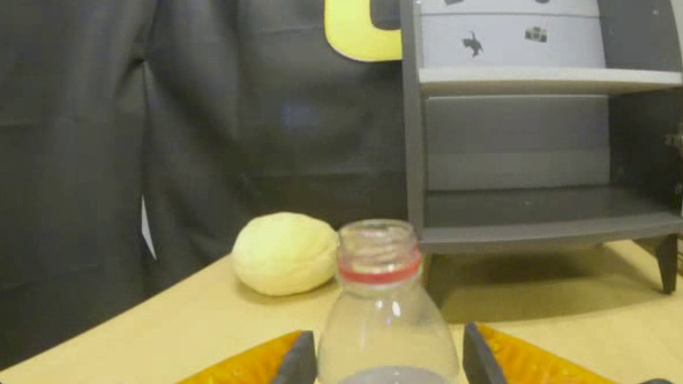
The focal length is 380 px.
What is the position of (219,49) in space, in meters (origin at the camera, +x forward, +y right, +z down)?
(0.911, -0.356, -0.440)

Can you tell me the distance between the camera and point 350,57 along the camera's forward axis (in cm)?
82.3

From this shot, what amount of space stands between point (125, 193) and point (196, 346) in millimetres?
696

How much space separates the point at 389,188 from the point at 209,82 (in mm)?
597

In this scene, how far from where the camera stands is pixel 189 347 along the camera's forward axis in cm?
43.7

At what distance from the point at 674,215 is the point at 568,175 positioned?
27.5 centimetres

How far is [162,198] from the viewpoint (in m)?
1.050

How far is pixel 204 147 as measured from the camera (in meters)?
0.992

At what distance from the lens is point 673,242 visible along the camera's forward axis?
34.6 cm

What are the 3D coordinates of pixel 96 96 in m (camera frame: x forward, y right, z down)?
(0.824, -0.704, -0.271)

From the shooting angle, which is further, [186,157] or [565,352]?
[186,157]

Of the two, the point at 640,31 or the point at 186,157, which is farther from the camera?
the point at 186,157

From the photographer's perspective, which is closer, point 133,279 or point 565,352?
point 565,352

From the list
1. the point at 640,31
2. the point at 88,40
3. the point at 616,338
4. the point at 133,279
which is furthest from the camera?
the point at 133,279

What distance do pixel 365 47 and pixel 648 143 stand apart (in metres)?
0.665

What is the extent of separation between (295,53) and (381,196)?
470 millimetres

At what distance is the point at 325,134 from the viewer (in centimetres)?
88.9

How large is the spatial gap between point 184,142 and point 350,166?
1.662 feet

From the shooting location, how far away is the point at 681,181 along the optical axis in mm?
345

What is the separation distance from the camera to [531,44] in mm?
596

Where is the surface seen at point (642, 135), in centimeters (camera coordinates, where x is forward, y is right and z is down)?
(44.5, 49.5, -9.0)

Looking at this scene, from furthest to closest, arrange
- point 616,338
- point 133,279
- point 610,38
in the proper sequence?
1. point 133,279
2. point 610,38
3. point 616,338

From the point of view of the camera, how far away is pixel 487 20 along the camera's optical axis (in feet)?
1.998
